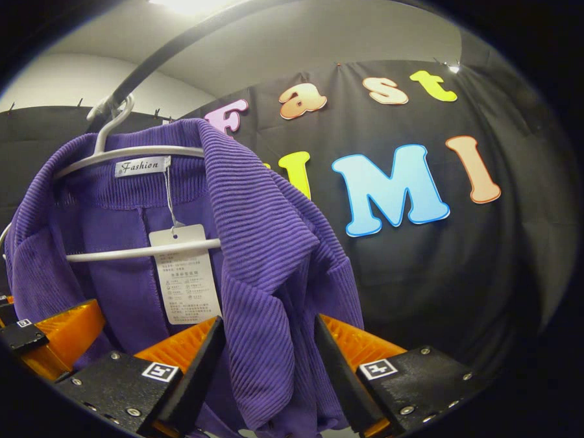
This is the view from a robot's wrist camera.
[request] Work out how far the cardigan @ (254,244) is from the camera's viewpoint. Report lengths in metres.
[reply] 0.123m
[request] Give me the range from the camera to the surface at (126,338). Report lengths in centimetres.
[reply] 11.7cm
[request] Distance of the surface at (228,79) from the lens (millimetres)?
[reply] 1980mm
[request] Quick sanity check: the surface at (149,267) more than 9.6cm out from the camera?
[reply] yes
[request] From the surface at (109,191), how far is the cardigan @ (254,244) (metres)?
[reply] 0.145m
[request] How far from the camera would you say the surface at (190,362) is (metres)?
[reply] 0.073m
